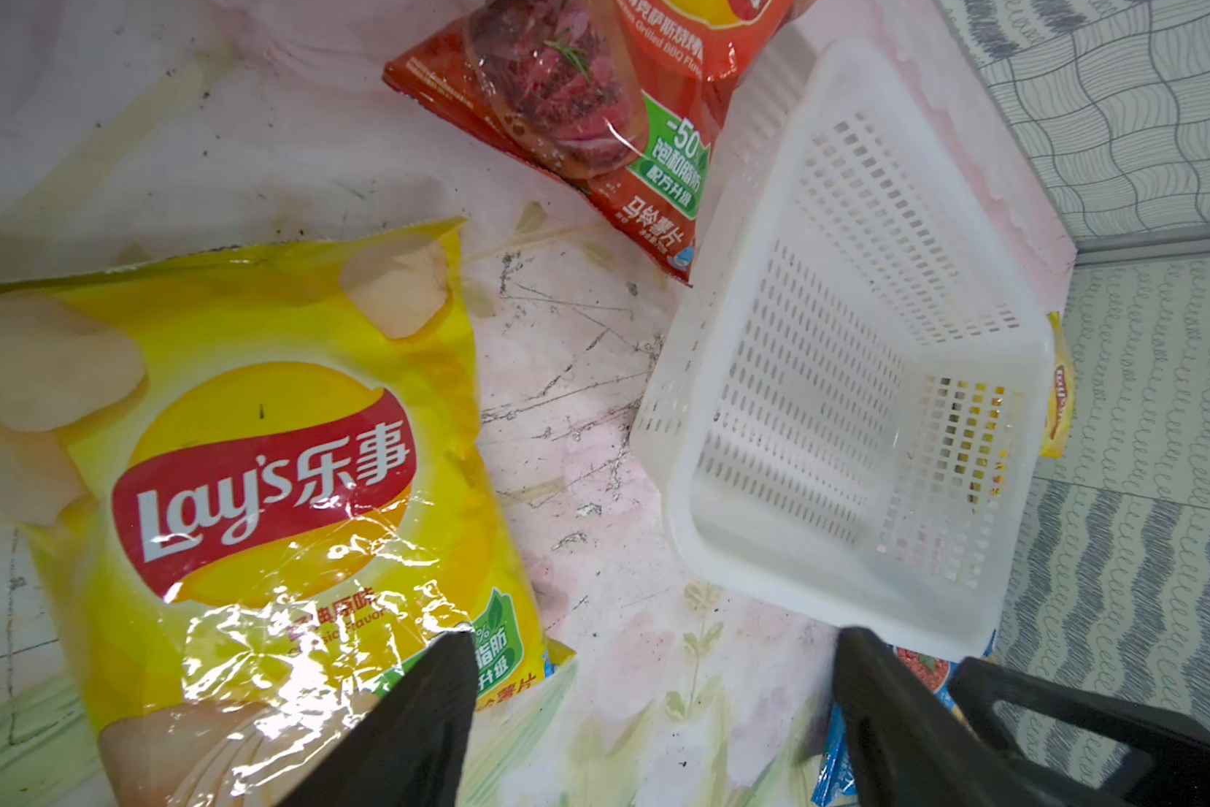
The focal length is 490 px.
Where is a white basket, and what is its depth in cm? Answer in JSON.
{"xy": [842, 415], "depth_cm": 42.2}
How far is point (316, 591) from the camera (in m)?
0.168
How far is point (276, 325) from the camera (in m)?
0.163
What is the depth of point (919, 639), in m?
0.312
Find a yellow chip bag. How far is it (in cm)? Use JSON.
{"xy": [224, 412], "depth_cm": 15.3}
